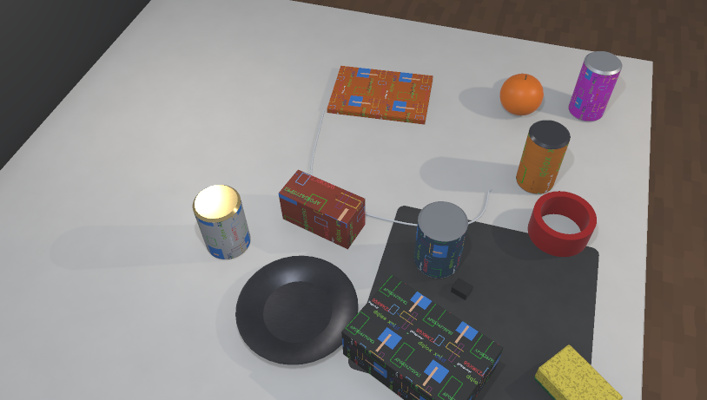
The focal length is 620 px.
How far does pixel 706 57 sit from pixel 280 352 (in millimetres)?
2350

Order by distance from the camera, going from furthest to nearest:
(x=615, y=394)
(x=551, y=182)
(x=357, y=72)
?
(x=357, y=72), (x=551, y=182), (x=615, y=394)

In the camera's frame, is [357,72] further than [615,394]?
Yes

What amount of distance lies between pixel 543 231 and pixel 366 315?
32.4cm

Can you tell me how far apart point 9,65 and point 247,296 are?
62.0cm

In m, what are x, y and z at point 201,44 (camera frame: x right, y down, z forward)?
(-0.335, -0.344, 1.368)

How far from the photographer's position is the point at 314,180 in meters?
1.022

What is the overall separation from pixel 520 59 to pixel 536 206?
0.438 m

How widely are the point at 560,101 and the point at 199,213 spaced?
74.1cm

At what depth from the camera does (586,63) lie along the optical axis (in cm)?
111.6

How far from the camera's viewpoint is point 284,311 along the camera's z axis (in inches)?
37.25

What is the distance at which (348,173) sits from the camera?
1.123 metres

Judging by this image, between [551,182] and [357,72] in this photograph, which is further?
[357,72]

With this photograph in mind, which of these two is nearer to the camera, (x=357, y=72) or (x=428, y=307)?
(x=428, y=307)

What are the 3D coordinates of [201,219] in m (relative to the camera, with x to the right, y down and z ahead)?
(-0.230, 0.030, 0.933)

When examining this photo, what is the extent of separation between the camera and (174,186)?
1.112 metres

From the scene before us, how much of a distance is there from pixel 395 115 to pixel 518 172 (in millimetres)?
261

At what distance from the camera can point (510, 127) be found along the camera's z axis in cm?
118.9

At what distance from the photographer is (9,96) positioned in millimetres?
1126

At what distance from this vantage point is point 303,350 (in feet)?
2.950

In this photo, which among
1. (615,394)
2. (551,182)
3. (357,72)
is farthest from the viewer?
(357,72)

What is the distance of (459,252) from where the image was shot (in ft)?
3.076

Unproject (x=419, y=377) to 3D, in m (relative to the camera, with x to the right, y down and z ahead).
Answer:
(0.085, 0.230, 0.805)
